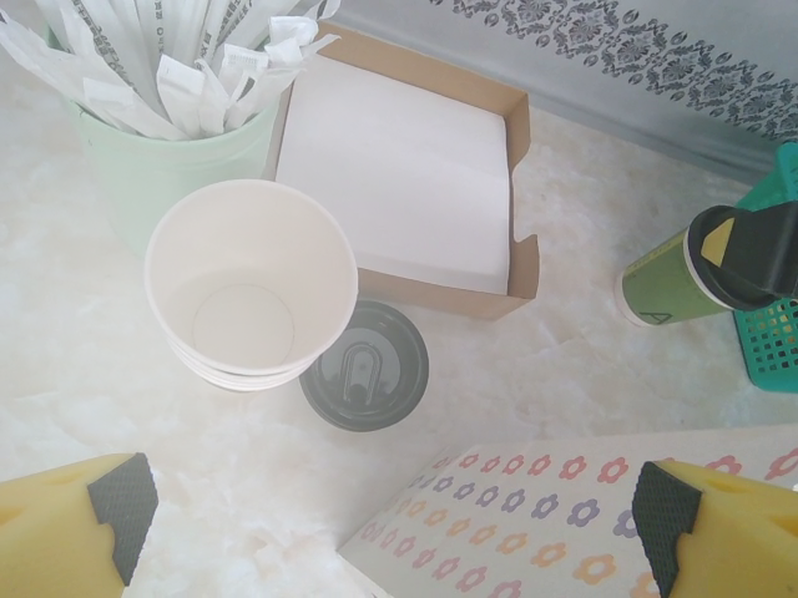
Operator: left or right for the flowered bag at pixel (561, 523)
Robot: right
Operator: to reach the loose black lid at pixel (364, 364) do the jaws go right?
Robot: nope
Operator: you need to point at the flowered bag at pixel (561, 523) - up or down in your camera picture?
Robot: down
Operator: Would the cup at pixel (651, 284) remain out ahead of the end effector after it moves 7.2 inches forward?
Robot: yep
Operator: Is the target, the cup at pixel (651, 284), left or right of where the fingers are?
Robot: right
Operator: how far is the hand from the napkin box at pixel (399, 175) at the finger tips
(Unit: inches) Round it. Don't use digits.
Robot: fourteen inches
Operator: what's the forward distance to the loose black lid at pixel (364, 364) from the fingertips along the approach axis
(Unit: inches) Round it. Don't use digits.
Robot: nine inches
